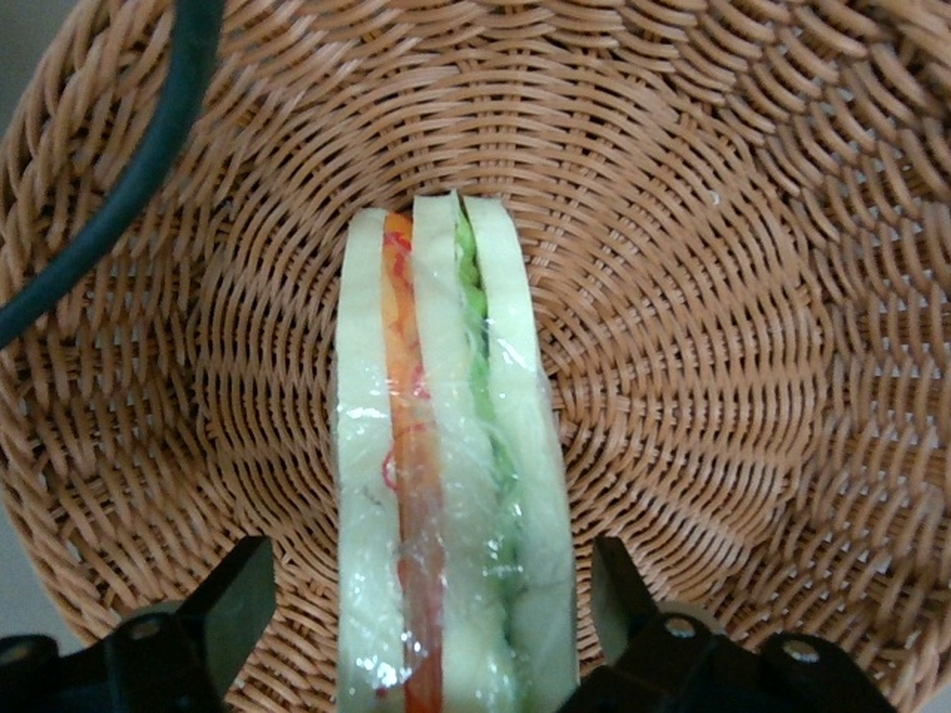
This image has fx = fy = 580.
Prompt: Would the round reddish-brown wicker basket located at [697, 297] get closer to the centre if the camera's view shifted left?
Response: no

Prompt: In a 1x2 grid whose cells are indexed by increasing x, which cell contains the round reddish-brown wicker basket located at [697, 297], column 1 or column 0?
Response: column 1

